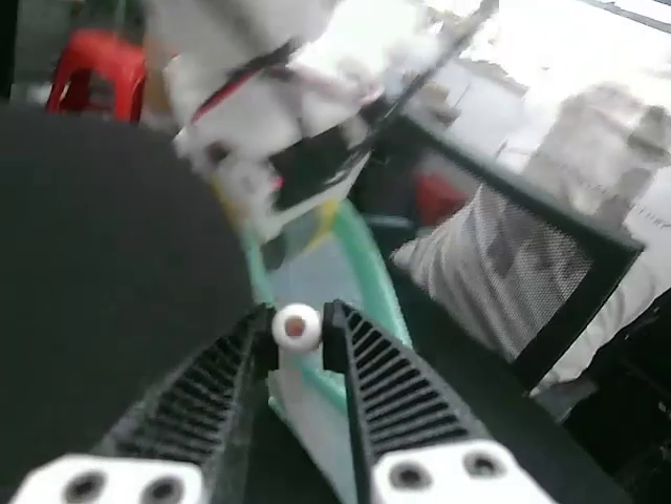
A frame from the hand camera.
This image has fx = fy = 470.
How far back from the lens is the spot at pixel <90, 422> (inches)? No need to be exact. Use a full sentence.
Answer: From where the picture was taken, the spot at pixel <90, 422> is about 11in away.
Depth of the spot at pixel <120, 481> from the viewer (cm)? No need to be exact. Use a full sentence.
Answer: The z-distance from the camera to the spot at pixel <120, 481> is 7cm.
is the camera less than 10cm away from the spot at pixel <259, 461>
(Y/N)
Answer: N
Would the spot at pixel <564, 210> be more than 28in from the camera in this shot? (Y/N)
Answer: N
